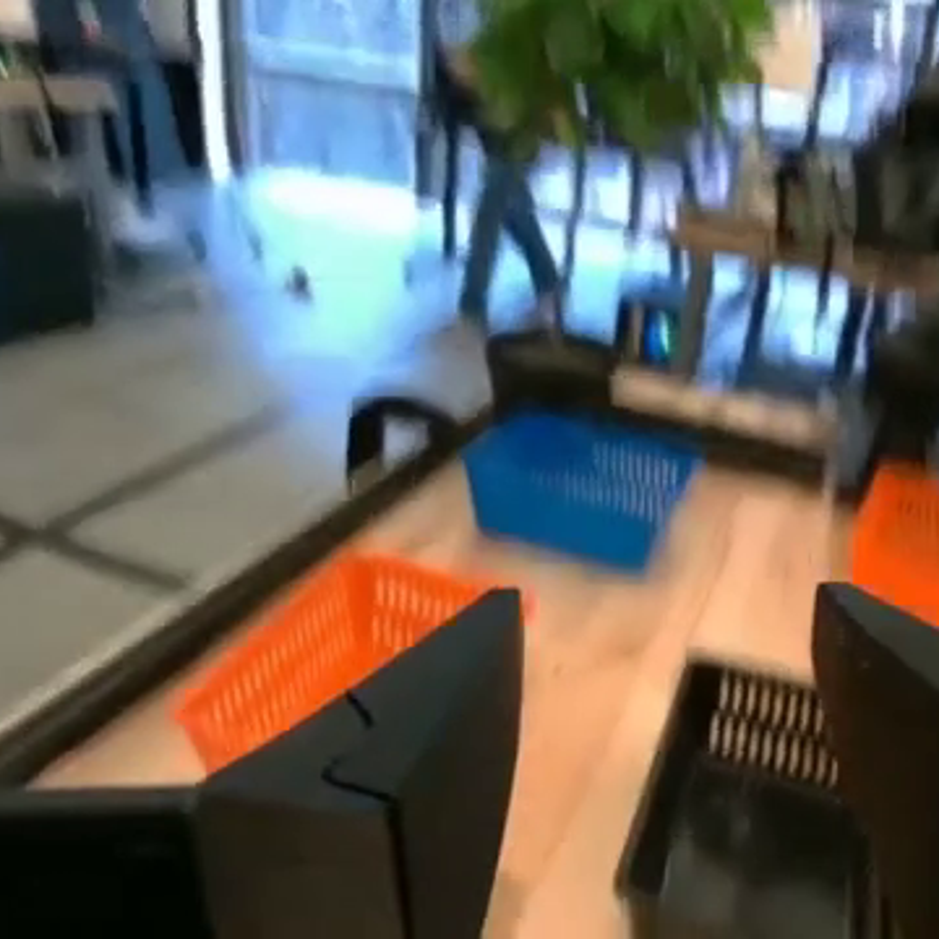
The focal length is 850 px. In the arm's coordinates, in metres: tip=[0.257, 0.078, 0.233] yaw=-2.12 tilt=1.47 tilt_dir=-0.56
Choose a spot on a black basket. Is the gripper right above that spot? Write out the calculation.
Black basket: at (742, 869)
Spot straight below the gripper: below the picture
Gap right in the picture ≈ 0.085 m
Gap up in the picture ≈ 0.170 m
Picture right, in the arm's axes = (cos(yaw), sin(yaw)) = (cos(-2.12), sin(-2.12)) = (-0.522, -0.853)
Picture up, in the arm's axes = (-sin(yaw), cos(yaw)) = (0.853, -0.522)
Move = gap right * picture right + gap up * picture up = 0.085 * (-0.522, -0.853) + 0.170 * (0.853, -0.522) = (0.101, -0.161) m
Goal = tip + move = (0.257, 0.078) + (0.101, -0.161) = (0.358, -0.083) m
Length of the move = sqrt(0.101^2 + (-0.161)^2) = 0.190 m
Lined up (within 0.02 m)? 0.190 >= 0.02, so no
